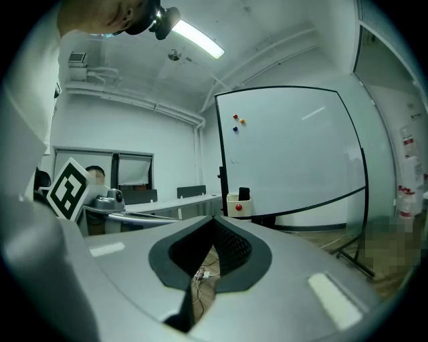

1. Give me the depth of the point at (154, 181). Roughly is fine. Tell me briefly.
Maybe 2.0 m.
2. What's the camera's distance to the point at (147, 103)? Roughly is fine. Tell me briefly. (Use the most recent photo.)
Looks like 1.7 m.
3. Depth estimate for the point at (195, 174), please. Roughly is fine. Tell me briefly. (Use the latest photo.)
Roughly 2.7 m from the viewpoint.
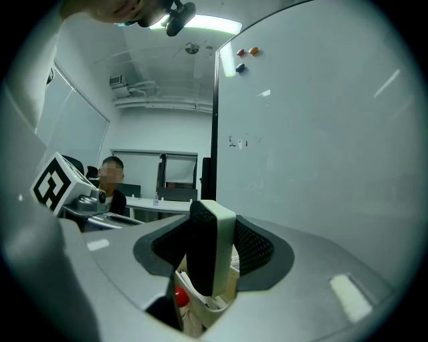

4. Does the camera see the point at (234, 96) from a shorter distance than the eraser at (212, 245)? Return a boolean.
False
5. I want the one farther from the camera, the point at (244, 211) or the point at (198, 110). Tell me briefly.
The point at (198, 110) sits farther back.
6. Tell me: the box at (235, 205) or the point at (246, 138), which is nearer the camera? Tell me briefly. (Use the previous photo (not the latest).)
Going with the box at (235, 205).
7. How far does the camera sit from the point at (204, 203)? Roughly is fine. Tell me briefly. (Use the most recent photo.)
It's 0.1 m away.
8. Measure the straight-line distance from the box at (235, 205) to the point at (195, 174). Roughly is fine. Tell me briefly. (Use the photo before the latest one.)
About 2.3 m apart.
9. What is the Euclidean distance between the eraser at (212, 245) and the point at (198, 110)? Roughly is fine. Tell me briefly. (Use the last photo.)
Approximately 2.5 m.
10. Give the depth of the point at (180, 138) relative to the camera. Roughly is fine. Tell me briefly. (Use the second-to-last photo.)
Its depth is about 2.5 m.
